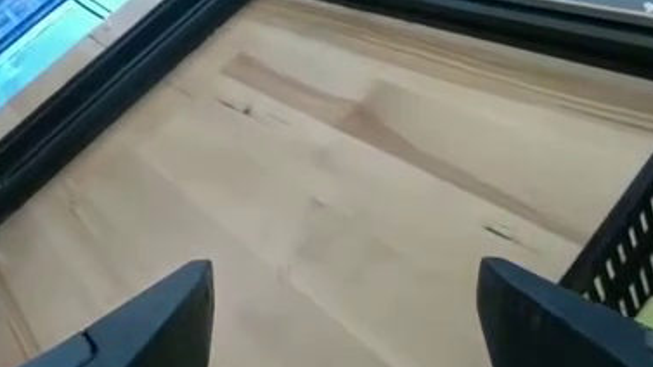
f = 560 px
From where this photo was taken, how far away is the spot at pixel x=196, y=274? 9.7 cm
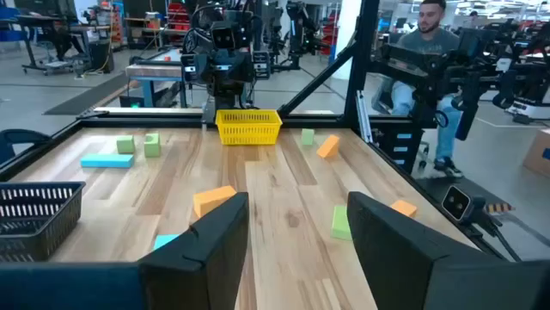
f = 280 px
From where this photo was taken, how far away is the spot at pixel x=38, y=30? 406.8 cm
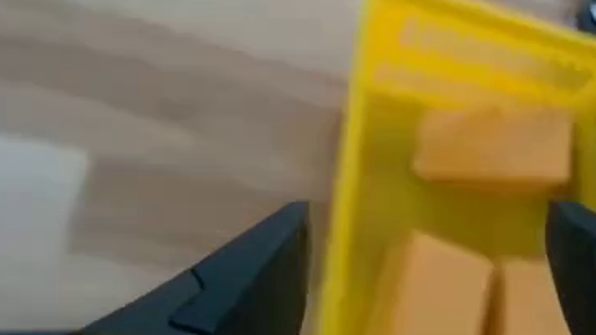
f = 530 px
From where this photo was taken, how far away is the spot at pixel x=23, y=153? 18.9 cm
